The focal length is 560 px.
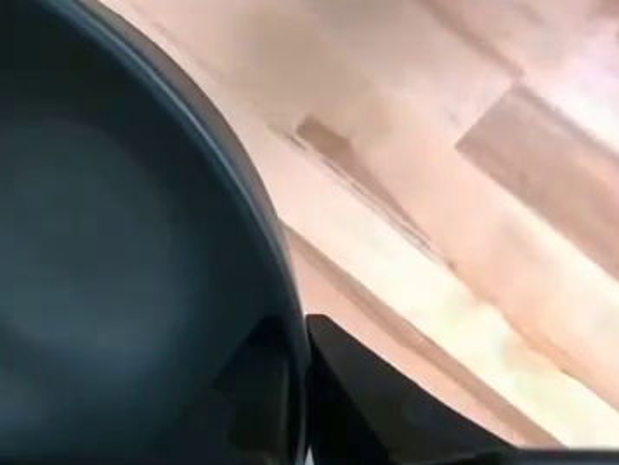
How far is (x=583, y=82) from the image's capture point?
0.253 meters

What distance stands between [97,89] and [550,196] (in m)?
0.228

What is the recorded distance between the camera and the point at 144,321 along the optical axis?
0.130 metres

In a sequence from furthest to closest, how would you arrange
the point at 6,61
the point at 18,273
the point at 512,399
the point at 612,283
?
the point at 512,399 → the point at 612,283 → the point at 18,273 → the point at 6,61

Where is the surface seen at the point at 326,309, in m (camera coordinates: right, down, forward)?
(0.009, 0.045, 0.330)

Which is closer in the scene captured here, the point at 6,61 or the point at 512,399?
the point at 6,61

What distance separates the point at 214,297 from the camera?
0.405 ft

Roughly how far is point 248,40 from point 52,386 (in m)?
0.195

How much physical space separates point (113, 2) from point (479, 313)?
0.819 feet

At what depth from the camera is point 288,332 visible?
0.090m

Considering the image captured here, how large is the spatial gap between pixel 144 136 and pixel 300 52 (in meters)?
0.175

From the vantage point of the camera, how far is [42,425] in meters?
0.134

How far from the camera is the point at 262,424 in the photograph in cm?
6.4

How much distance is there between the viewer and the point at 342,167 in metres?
0.291

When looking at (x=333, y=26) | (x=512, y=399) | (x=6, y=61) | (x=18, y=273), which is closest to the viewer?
(x=6, y=61)

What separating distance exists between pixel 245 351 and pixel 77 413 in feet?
0.238

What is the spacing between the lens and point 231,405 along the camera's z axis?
2.69 inches

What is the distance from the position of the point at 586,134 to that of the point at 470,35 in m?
0.067

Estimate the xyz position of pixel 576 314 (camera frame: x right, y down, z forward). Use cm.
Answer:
(13.3, 4.2, 29.9)

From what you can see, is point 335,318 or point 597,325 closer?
point 597,325

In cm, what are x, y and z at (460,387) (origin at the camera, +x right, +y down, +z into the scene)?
(8.5, 8.9, 33.2)

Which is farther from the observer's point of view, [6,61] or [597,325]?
[597,325]

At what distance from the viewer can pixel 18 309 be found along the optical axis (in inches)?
5.14
